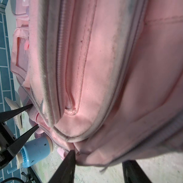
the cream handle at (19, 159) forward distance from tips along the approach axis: 100mm
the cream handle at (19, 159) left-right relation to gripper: left
